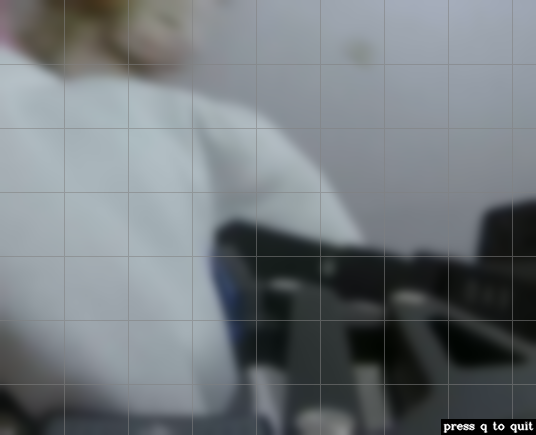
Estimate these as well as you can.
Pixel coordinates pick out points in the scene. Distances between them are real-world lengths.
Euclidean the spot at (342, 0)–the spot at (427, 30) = 357 millimeters.
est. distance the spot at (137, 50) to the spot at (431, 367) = 1488 millimeters.
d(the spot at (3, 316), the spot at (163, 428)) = 26 millimeters.
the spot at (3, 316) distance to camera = 70 millimeters.
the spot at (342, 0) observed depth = 2066 millimeters.
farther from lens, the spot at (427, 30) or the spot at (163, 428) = The spot at (427, 30).
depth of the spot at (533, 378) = 77 millimeters.
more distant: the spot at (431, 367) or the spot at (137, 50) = The spot at (137, 50).
